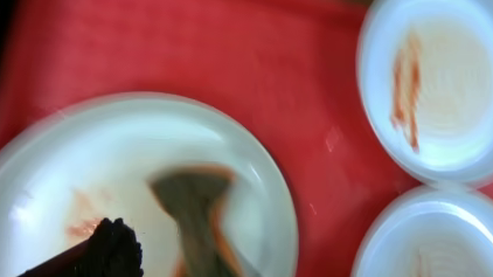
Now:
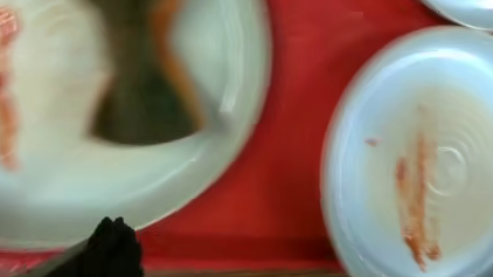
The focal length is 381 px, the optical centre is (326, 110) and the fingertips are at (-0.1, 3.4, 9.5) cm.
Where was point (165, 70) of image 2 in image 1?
[225, 257]
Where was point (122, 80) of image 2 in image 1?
[196, 272]
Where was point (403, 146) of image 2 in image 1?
out of view
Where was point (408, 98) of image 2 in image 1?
[406, 249]
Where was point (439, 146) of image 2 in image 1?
out of view
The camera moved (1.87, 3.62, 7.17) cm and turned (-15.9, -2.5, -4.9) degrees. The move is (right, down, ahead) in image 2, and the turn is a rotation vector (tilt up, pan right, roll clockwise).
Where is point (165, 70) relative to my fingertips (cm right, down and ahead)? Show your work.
Match in image 1: (225, 257)
Lens distortion: small
Without the rotation = (225, 257) rotated by (15.9, 2.5, 4.9) degrees = (241, 136)
Disparity in x = 241 - 165 = 76 px
Pixels from centre = 241 - 326 = -85 px
Depth = (focal length * move right - pixels from centre * move ahead) / disparity = (381 * 1.87 - (-85) * 7.17) / 76 = (712.47 - (-609.45)) / 76 = 1321.92 / 76 = 17.4 cm
Right of the camera = (x - centre x) * depth / focal length = (165 - 326) * 17.4 / 381 = -7.4 cm
Down from the camera = (y - centre y) * depth / focal length = (70 - 110) * 17.4 / 381 = -1.8 cm
Offset = (right, down, depth) - fingertips = (-7.4, -1.8, 17.4) - (-0.1, 3.4, 9.5) = (-7.3, -5.2, 7.9) cm
Between the fingers? no
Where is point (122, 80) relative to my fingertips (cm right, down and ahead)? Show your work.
Match in image 1: (196, 272)
Lens distortion: small
Without the rotation = (196, 272) rotated by (15.9, 2.5, 4.9) degrees = (215, 147)
Disparity in x = 215 - 122 = 93 px
Pixels from centre = 215 - 326 = -111 px
Depth = (focal length * move right - pixels from centre * move ahead) / disparity = (381 * 1.87 - (-111) * 7.17) / 93 = (712.47 - (-795.87)) / 93 = 1508.34 / 93 = 16.2 cm
Right of the camera = (x - centre x) * depth / focal length = (122 - 326) * 16.2 / 381 = -8.7 cm
Down from the camera = (y - centre y) * depth / focal length = (80 - 110) * 16.2 / 381 = -1.3 cm
Offset = (right, down, depth) - fingertips = (-8.7, -1.3, 16.2) - (-0.1, 3.4, 9.5) = (-8.6, -4.7, 6.7) cm
Between the fingers? no
